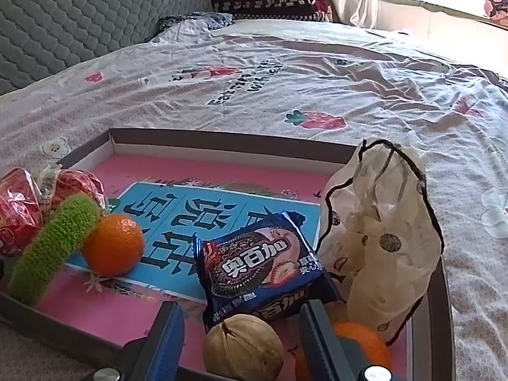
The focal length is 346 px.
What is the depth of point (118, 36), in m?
1.02
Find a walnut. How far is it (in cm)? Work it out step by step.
Location: (243, 356)
Opposite edges: (204, 337), (285, 358)
Span in the image = sqrt((285 - 204)^2 + (358 - 337)^2) = 84 px
Physical span ≈ 3.3 cm
Depth = focal length * physical span / span in the image = 346 * 3.3 / 84 = 13.6 cm
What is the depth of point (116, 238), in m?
0.19
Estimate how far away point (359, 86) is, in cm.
52.7
